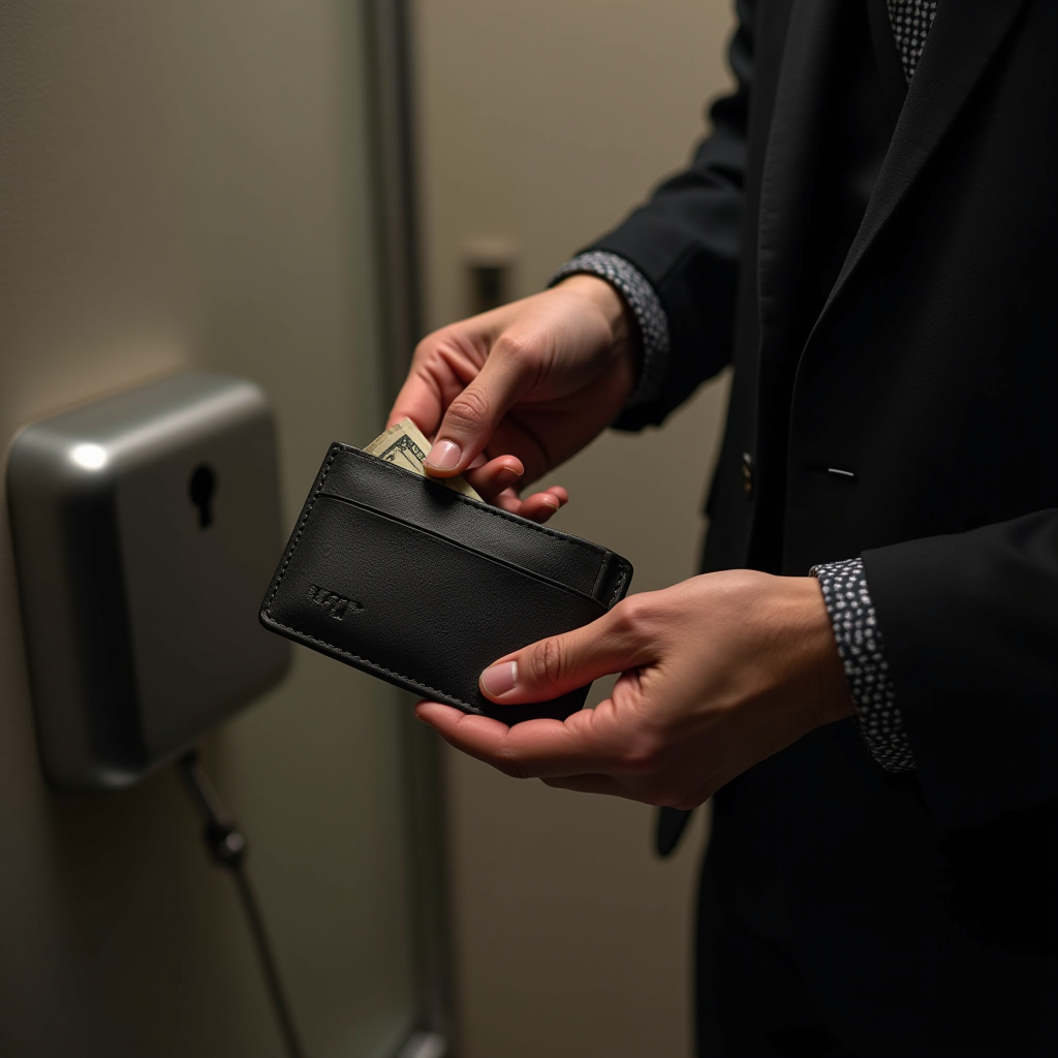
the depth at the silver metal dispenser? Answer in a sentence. It's 24.4 inches away.
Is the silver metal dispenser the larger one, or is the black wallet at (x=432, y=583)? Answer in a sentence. The silver metal dispenser is physically larger.
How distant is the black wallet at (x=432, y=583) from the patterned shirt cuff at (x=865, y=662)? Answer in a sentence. The distance is about 5.6 inches.
